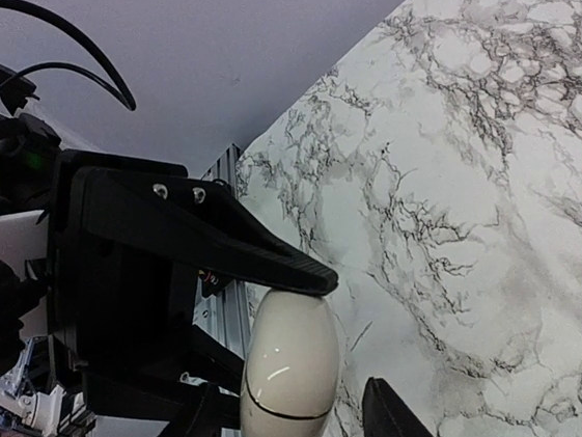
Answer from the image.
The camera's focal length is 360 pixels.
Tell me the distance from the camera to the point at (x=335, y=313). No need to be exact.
Roughly 30cm.

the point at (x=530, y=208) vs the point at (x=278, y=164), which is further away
The point at (x=278, y=164).

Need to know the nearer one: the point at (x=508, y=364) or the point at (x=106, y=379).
The point at (x=106, y=379).

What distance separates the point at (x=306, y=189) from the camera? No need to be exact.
Roughly 42cm.

